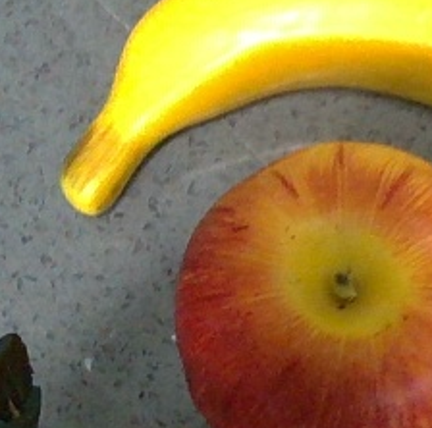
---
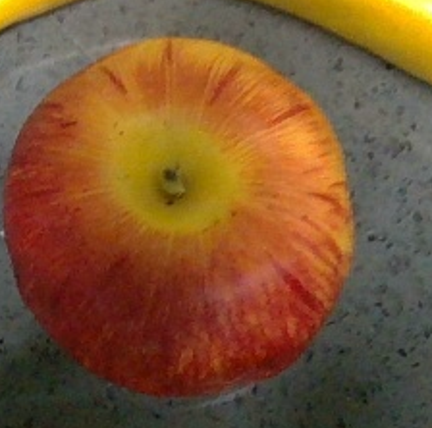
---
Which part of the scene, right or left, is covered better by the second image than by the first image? right
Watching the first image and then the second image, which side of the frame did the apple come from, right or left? right
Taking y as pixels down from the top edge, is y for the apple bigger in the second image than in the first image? no
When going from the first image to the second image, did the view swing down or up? down
